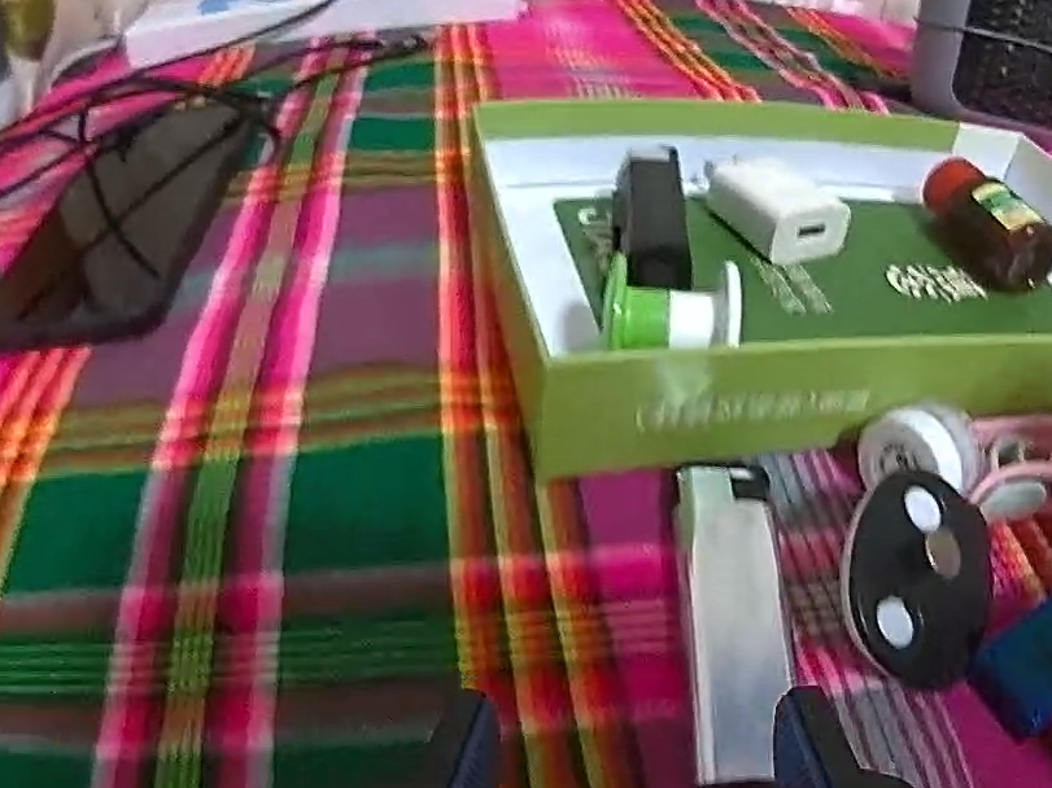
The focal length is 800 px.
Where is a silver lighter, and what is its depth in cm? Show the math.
Position in the image: (729, 621)
Edges: (686, 628), (786, 620)
Span in the image = √((786 − 686)² + (628 − 620)²) = 100 px
Actual span ≈ 2.0 cm
Distance = focal length × actual span / span in the image = 800 × 2.0 / 100 = 16.0 cm
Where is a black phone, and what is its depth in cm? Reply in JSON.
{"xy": [113, 245], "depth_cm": 22.1}
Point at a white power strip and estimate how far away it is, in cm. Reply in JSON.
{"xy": [321, 12], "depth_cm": 38.9}
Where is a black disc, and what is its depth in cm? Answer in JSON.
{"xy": [916, 581], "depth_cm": 15.3}
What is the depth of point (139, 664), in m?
0.14
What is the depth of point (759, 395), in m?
0.18
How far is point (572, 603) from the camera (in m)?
0.16
